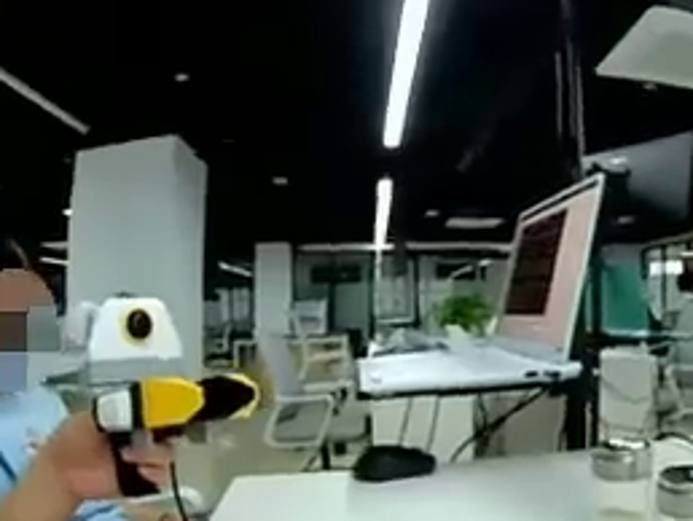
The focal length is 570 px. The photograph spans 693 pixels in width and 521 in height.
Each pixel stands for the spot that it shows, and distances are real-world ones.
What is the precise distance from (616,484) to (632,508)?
0.075 ft

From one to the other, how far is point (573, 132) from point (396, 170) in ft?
16.020

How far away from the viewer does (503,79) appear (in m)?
0.784

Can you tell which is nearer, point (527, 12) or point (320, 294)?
point (527, 12)

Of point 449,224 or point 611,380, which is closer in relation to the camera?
point 611,380

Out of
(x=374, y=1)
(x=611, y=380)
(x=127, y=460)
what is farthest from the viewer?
(x=374, y=1)

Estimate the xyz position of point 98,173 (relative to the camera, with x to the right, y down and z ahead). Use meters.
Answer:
(-2.307, -0.851, 4.787)

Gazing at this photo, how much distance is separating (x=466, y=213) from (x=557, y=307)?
193.73 inches

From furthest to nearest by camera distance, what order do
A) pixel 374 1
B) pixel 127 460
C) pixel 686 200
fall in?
pixel 374 1, pixel 686 200, pixel 127 460

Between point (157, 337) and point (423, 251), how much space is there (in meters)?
5.167

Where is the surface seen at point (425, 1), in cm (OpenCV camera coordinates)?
(30.7, -133.8, 270.1)

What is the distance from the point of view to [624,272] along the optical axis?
182.0cm

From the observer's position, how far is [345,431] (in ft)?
9.167

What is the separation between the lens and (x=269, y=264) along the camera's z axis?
5.786 m

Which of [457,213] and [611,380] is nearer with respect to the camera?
[611,380]

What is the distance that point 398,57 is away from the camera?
342.6cm

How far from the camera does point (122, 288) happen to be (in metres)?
4.594

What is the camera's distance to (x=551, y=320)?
2.285ft

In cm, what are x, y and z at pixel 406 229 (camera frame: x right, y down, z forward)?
(58.5, -30.0, 556.0)

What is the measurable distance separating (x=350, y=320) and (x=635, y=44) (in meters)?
3.748

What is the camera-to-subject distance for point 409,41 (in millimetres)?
3153

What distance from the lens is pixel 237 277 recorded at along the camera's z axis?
5851mm

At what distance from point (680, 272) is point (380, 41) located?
349.6 centimetres
